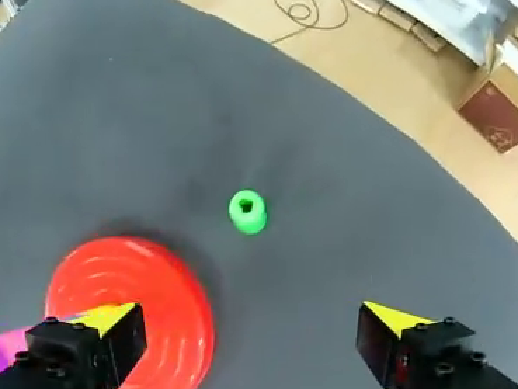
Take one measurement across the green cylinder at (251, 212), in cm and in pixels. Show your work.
Physical size ≈ 2.6 cm
Endpoints: (229, 212), (266, 212)
Apparent size = 266 - 229 = 37 px
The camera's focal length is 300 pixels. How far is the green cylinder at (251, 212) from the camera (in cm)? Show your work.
Distance = focal length * physical size / apparent size = 300 * 2.6 / 37 = 21.1 cm
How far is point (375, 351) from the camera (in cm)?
8.9
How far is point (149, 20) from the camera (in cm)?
31.8
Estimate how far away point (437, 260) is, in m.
0.247
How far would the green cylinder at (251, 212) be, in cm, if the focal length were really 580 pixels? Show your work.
Distance = focal length * physical size / apparent size = 580 * 2.6 / 37 = 40.8 cm
